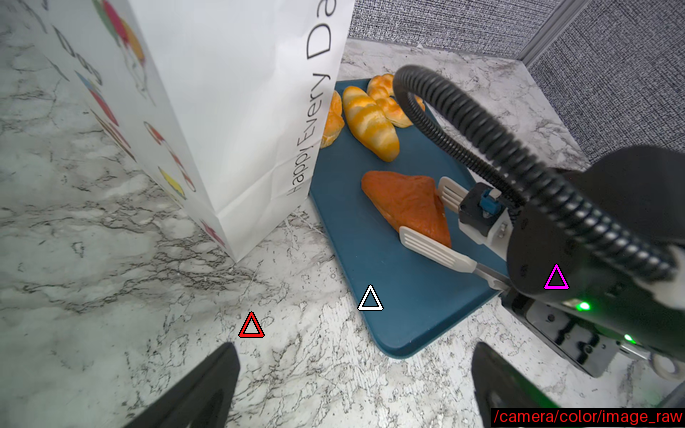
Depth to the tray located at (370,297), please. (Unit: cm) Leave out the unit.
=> 28.2
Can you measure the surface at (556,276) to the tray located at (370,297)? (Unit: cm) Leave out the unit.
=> 21.0
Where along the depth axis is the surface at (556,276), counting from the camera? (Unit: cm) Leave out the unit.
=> 9.2
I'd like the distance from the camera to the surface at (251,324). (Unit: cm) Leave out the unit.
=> 24.2
